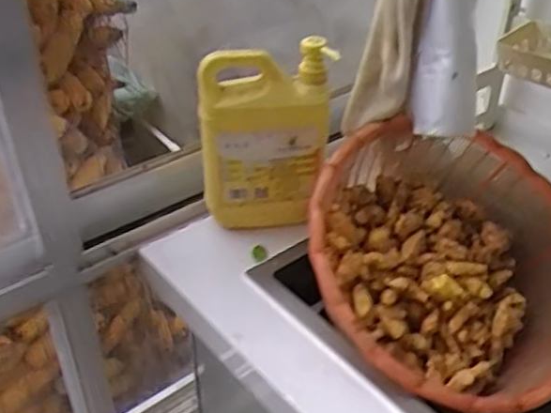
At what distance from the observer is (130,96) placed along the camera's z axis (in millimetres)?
1975

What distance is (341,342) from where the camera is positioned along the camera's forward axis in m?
0.660

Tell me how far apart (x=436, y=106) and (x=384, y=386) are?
0.956 ft

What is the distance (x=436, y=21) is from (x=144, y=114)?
4.936 feet

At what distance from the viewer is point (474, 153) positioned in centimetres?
82.7

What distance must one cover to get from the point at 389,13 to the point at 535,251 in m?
0.369

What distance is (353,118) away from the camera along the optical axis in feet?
2.415

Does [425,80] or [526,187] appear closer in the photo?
[425,80]

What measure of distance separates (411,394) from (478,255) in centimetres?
24.5

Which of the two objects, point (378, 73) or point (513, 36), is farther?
point (513, 36)

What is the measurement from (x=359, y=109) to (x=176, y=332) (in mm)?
1261

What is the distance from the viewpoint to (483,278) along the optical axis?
77.6 cm

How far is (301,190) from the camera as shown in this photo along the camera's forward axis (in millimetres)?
783

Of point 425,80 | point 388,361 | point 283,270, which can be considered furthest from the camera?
point 283,270

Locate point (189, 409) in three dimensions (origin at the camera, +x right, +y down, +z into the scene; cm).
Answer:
(-13.9, 32.9, 106.0)

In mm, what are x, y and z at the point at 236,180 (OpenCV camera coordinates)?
(-46, -31, 761)

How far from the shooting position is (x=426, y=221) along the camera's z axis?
781 mm

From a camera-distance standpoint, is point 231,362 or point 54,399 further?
point 54,399

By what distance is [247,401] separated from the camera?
1.110m

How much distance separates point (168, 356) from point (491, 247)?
3.991ft

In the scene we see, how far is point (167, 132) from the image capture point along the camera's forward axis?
7.004 ft

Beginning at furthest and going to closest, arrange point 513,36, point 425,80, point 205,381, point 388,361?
1. point 205,381
2. point 513,36
3. point 425,80
4. point 388,361

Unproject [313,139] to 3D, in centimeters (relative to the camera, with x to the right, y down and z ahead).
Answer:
(4.4, -7.8, 73.9)
